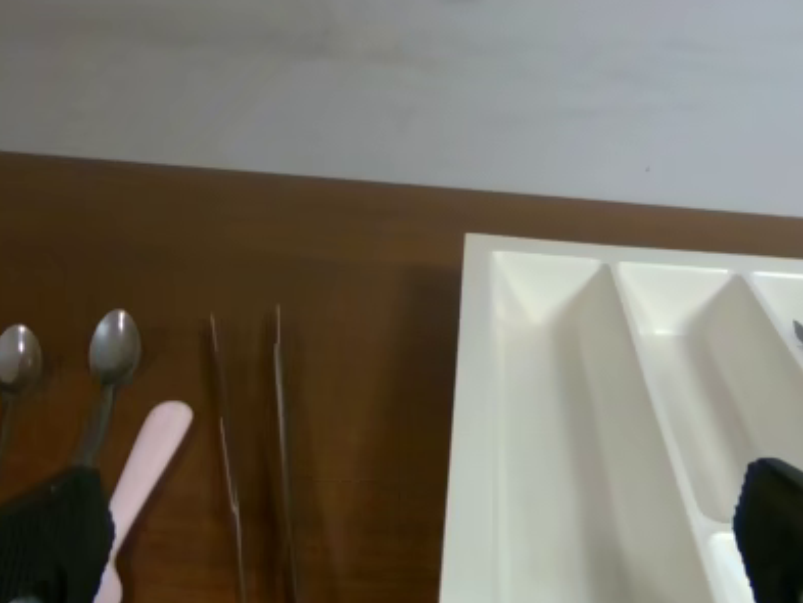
Question: Where should a robot be, left or right of the white plastic spoon @ (166, 426), to pull it away from the side edge of the picture it's nearest?
Answer: Right

Question: For a person standing where the camera is and facing the same way, which hand, right or left, is farther from the metal spoon @ (115, 340)?
Answer: Right

Question: Measuring the metal spoon @ (115, 340)'s sideways offset from the gripper along the camera's left-to-right axis, is it negative or positive?
Answer: Negative

